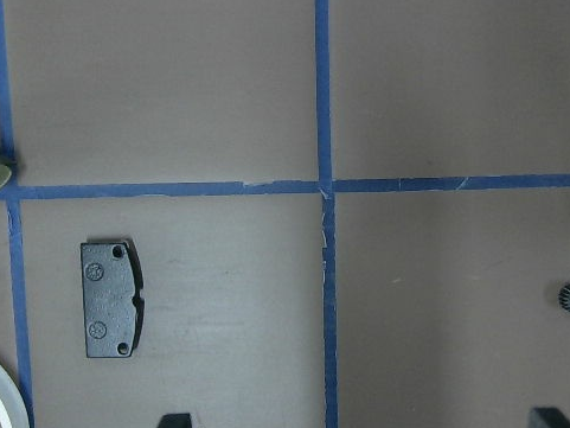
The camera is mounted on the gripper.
I need to know: is the spot at pixel column 275, row 370 over 0.34 m from the camera? (yes/no)
Answer: Yes.
If I'm looking through this camera, how far away is the spot at pixel column 564, row 289? Roughly is fine.
Answer: Roughly 0.41 m.
Please report the distance between the lens and the spot at pixel column 312, row 43. Roughly is fine.
Answer: Roughly 0.41 m.
For this image, determine the depth of the spot at pixel column 434, row 227. Roughly is fine.
Answer: Roughly 0.41 m.
